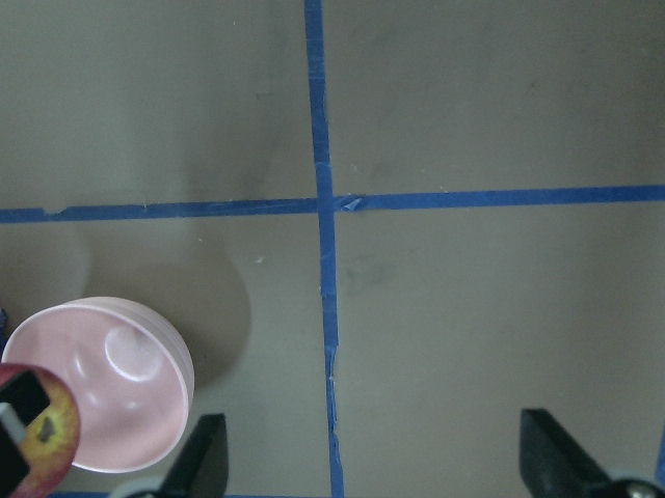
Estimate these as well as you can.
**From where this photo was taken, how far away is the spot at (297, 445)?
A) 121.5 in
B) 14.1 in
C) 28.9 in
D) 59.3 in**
B) 14.1 in

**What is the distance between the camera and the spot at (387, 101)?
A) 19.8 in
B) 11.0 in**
B) 11.0 in

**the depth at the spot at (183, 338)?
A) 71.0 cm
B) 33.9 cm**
B) 33.9 cm

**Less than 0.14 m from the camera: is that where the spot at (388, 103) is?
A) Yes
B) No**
B) No

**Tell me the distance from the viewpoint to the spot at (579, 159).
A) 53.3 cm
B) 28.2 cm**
B) 28.2 cm

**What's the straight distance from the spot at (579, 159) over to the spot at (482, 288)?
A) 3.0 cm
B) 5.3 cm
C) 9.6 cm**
C) 9.6 cm

